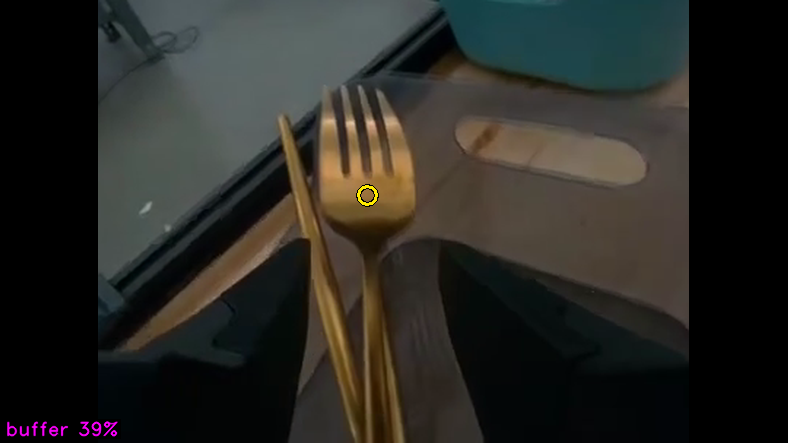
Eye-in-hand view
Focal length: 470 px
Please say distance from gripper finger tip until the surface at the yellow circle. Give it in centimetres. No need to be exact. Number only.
2
